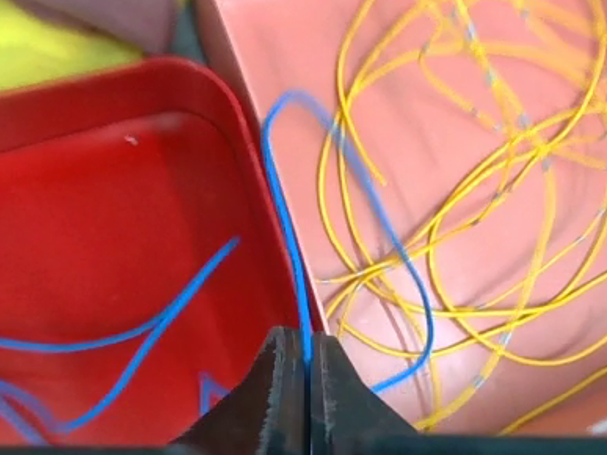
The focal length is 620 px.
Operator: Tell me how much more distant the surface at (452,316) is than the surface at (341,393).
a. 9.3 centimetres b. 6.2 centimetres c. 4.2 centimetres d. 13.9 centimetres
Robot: d
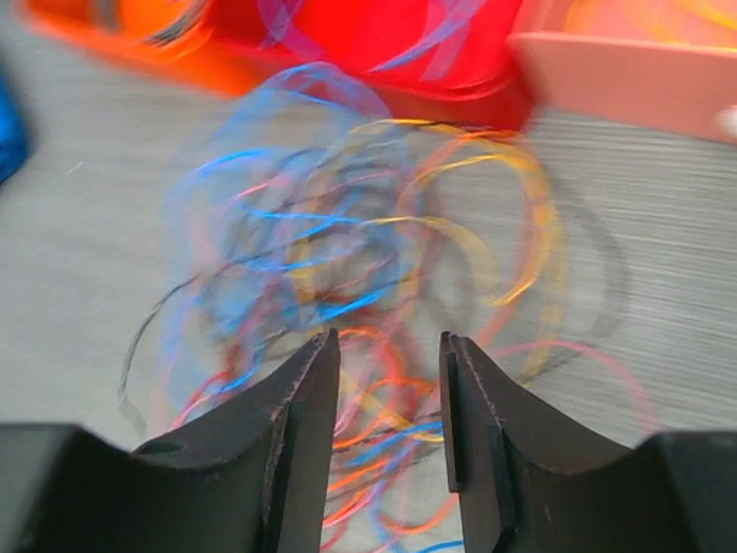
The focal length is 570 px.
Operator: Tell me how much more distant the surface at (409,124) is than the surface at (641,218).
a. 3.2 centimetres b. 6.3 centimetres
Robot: b
